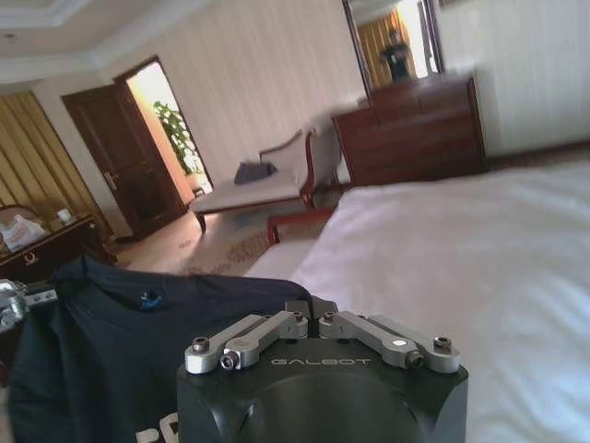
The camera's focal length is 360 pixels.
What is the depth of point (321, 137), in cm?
330.4
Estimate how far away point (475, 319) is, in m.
0.839
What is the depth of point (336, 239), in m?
1.476
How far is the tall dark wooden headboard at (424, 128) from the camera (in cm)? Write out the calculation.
Actual span ~ 113.1 cm
Edges: (340, 142), (479, 120)
Span in pixels = sqrt((479 - 340)**2 + (142 - 120)**2) = 141 px
Depth = focal length * actual span / span in pixels = 360 * 113.1 / 141 = 288.8 cm
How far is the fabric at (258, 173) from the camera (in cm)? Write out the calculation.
Actual span ~ 42.3 cm
Edges: (236, 173), (272, 173)
Span in pixels = 272 - 236 = 36 px
Depth = focal length * actual span / span in pixels = 360 * 42.3 / 36 = 423.0 cm
